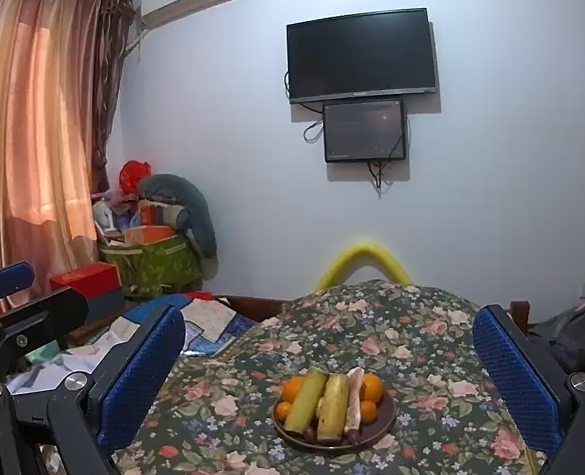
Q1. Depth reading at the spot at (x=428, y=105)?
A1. 1.49 m

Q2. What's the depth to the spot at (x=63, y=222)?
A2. 1.67 m

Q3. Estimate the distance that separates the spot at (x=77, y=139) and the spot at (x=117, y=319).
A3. 1.26 m

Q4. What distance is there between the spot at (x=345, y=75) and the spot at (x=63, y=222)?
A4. 1.73 m

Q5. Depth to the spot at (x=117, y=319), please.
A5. 1.17 m

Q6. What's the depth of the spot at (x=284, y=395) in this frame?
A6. 0.53 m

